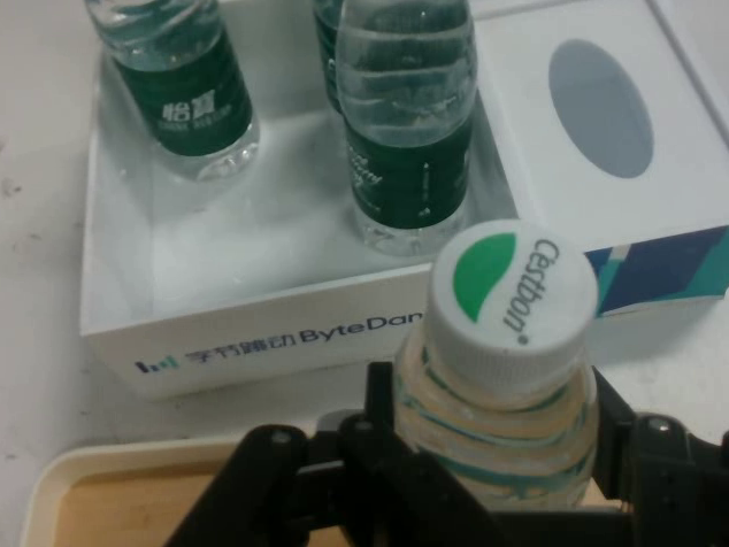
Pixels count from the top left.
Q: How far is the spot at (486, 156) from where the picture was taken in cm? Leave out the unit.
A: 33.3
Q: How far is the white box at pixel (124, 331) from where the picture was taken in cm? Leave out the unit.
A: 29.2
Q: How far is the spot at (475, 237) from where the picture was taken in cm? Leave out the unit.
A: 14.1
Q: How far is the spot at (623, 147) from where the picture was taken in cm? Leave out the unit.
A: 31.6
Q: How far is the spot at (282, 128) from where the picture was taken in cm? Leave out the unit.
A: 43.8
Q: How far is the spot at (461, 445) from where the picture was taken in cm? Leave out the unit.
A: 14.7
